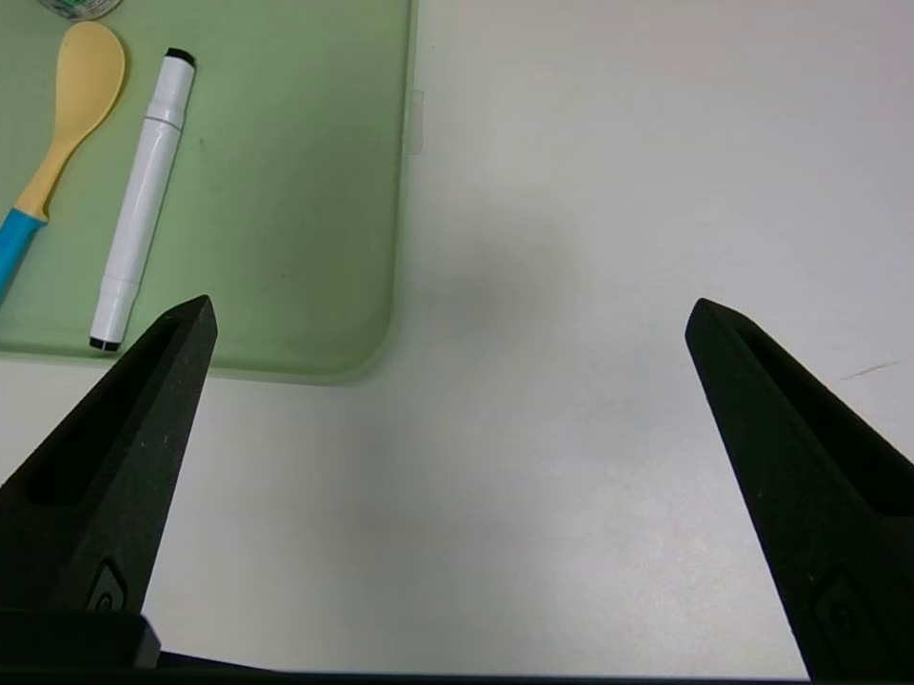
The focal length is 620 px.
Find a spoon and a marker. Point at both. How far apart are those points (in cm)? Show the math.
Spoon: at (39, 180), depth ≈ 32.3 cm
Marker: at (144, 199), depth ≈ 30.7 cm
Difference across the image ≈ 6.3 cm
Depth difference = 32.3 - 30.7 = 1.6 cm
Straight-line distance = √(difference across the image² + depth difference²) = √(6.3² + 1.6²) = 6.5 cm
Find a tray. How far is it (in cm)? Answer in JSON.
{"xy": [314, 254], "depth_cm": 30.2}
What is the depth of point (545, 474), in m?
0.28
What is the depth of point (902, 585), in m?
0.07
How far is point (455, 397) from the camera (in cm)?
28.8
